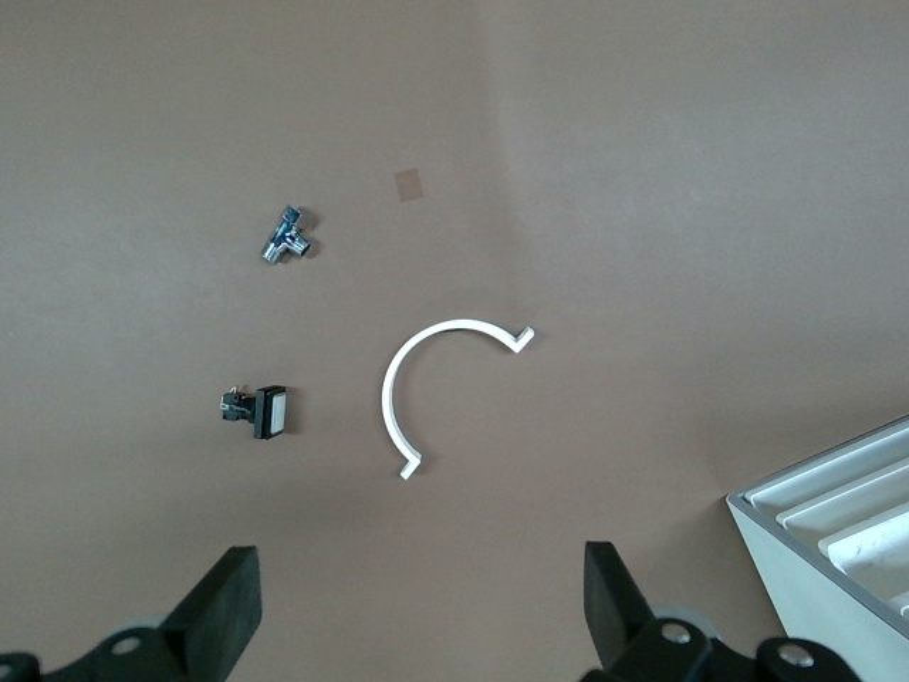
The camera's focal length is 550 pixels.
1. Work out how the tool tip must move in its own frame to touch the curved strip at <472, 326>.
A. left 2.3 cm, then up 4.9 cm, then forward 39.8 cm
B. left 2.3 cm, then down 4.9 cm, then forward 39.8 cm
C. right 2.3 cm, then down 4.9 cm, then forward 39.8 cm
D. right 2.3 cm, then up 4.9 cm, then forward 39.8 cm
D
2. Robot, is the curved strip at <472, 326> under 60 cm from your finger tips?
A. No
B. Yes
B
